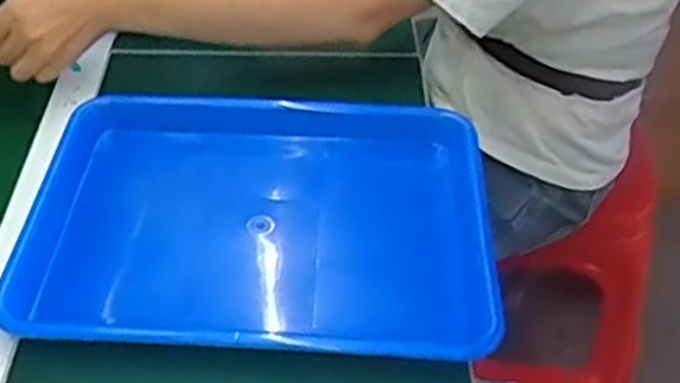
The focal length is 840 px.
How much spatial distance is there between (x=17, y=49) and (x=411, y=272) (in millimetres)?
376

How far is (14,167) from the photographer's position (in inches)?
26.48

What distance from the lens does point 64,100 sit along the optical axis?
0.743m

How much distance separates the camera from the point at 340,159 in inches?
27.63

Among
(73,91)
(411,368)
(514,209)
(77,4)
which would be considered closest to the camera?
(411,368)

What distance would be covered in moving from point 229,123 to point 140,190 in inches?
3.64

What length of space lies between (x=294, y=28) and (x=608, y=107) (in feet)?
1.280

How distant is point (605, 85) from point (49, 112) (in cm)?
58.6

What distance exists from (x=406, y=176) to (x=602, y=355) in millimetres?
666

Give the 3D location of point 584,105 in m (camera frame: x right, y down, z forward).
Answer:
(0.272, -0.096, 0.949)

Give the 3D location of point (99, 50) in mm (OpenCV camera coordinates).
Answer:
(-229, -134, 788)

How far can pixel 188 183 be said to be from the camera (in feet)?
2.246

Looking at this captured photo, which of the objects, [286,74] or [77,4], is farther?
[286,74]

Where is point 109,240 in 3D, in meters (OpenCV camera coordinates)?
(-0.176, 0.037, 0.637)

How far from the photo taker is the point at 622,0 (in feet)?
2.785

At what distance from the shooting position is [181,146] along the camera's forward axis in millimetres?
696

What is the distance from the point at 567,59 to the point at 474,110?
13.4 centimetres

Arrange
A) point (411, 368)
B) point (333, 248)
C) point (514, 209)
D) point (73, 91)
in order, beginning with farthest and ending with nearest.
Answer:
point (514, 209) → point (73, 91) → point (333, 248) → point (411, 368)

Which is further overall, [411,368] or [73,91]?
[73,91]

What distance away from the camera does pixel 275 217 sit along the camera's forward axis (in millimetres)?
640

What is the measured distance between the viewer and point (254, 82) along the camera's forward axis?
0.809 m

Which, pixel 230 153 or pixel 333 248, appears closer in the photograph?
pixel 333 248

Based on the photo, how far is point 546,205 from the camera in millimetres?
975
